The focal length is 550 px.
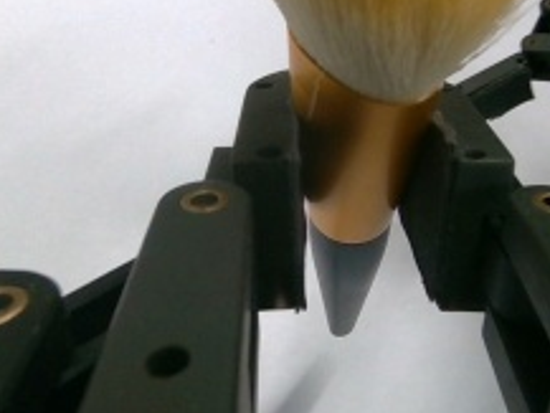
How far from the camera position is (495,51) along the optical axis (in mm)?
388

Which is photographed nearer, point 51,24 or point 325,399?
point 325,399

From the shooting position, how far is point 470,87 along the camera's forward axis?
22.7 centimetres

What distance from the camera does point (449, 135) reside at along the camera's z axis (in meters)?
0.09

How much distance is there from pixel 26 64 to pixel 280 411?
180 millimetres

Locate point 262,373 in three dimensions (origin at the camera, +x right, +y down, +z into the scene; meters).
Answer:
(-0.004, 0.062, 0.211)

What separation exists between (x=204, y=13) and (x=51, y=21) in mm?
79

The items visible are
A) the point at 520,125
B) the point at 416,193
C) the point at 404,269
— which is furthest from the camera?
the point at 520,125

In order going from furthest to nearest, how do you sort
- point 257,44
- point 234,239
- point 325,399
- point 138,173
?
point 257,44, point 138,173, point 325,399, point 234,239

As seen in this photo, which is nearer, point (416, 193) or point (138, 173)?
point (416, 193)

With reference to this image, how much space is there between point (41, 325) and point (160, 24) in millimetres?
250

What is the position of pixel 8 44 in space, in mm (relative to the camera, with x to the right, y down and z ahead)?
(-117, -72, 248)

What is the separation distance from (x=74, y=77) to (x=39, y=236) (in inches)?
3.17

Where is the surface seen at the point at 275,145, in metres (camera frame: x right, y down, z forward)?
(0.000, -0.010, 0.090)

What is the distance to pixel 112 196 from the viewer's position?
227 millimetres

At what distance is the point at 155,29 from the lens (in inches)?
11.14

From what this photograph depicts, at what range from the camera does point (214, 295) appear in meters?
0.06

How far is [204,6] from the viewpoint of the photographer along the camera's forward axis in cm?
30.5

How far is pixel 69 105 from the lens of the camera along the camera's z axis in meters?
0.24

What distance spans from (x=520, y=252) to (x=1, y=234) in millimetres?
185

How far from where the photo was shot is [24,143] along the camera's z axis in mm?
226

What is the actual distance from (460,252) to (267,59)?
0.758 ft

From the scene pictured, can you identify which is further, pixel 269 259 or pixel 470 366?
pixel 470 366
